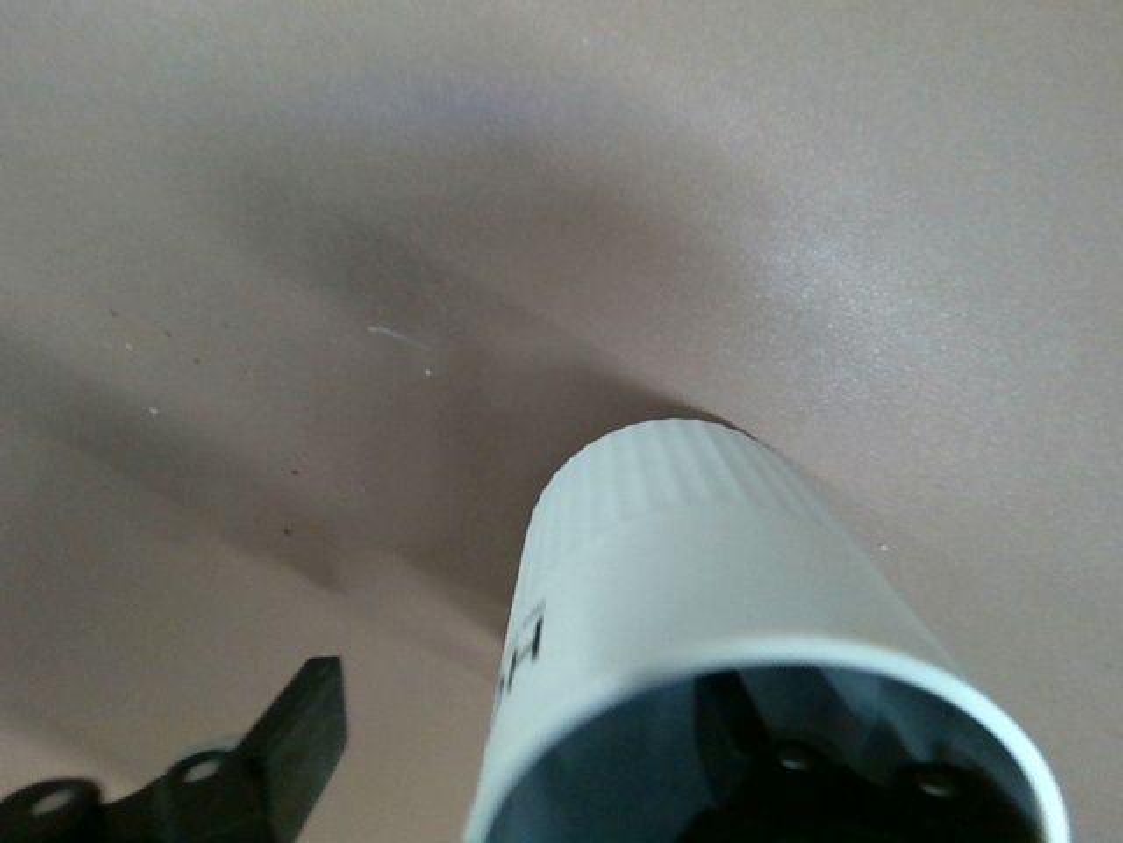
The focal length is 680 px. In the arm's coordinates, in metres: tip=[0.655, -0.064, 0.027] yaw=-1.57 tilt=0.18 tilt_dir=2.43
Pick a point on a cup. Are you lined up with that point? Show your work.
Cup: at (737, 650)
Where the gripper would land: (536, 616)
Gap right in the image ≈ 0.041 m
Gap up in the image ≈ 0.045 m (as if seen from straight overhead; perspective puts the point's pixel below the landing spot)
Image right, in the arm's axes = (cos(yaw), sin(yaw)) = (cos(-1.57), sin(-1.57)) = (0.001, -1.000)
Image up, in the arm's axes = (-sin(yaw), cos(yaw)) = (1.000, 0.001)
Move = gap right · image right + gap up · image up = 0.041 · (0.001, -1.000) + 0.045 · (1.000, 0.001) = (0.045, -0.041) m
New position = tip + move = (0.655, -0.064) + (0.045, -0.041) = (0.700, -0.105) m
Length of the move = √(0.045² + (-0.041)²) = 0.061 m
Lined up (within 0.02 m)? 0.061 ≥ 0.02, so no
